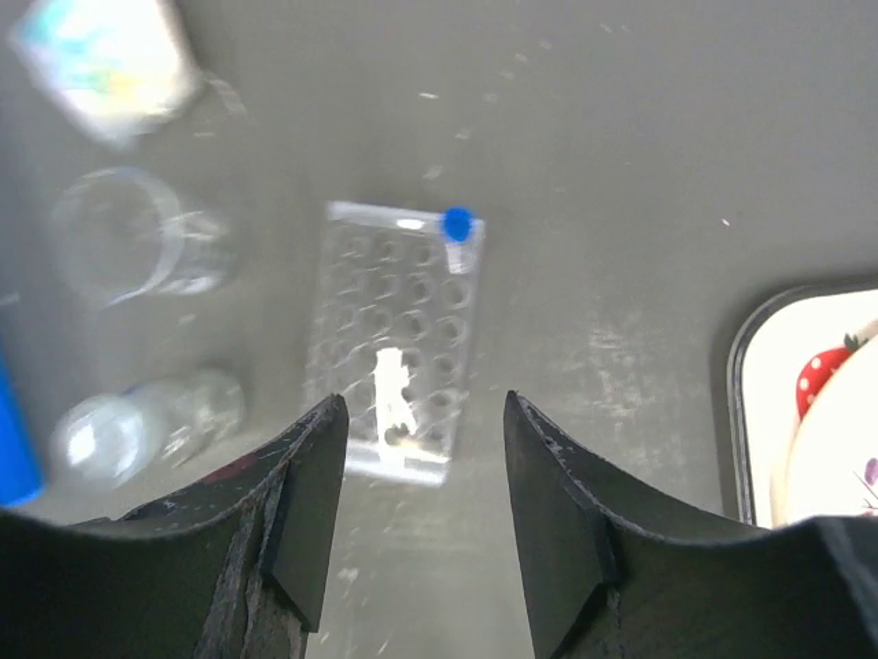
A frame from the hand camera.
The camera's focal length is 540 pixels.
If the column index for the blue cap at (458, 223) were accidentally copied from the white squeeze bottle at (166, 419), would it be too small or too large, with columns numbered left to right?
too small
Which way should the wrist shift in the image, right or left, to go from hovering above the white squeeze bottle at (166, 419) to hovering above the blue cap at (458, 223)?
right
